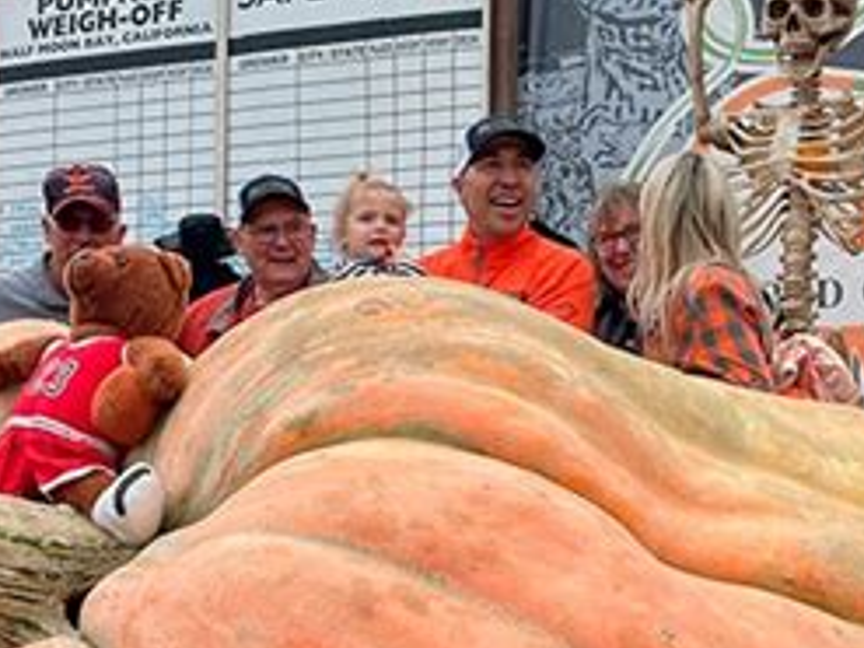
The depth of the brown teddy bear near [92, 390] is 3.60 m.
Straight-line distance, the brown teddy bear near [92, 390] to pixel [148, 306]: 0.17 m.
The depth of pixel [369, 397] is 3.33 m.
